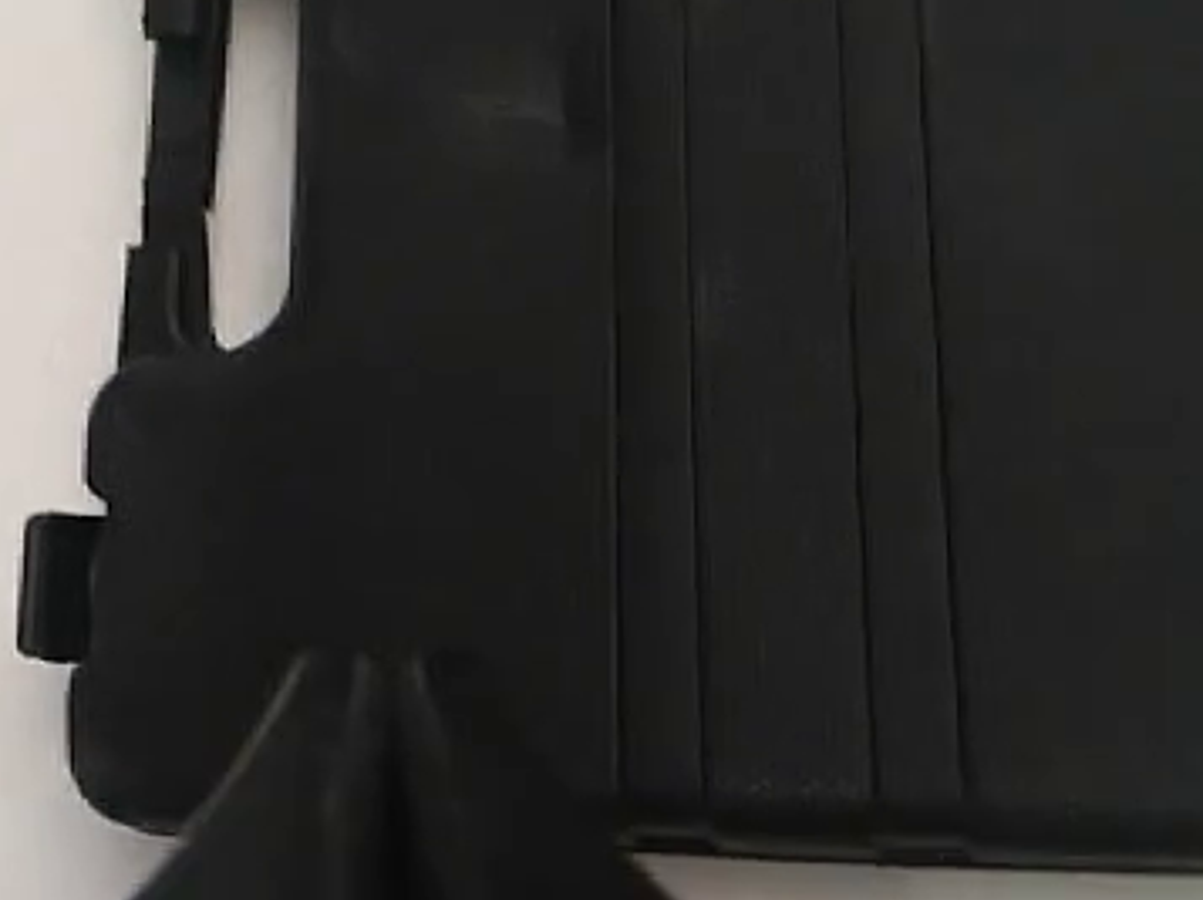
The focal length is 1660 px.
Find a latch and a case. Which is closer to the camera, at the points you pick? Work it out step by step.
Latch: at (55, 588), depth: about 31.3 cm
Case: at (803, 173), depth: about 28.3 cm
Comparison: 28.3 < 31.3
Closer to the camera: case
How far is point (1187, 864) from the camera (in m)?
0.253
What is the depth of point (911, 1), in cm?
28.6
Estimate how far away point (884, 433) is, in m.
0.270
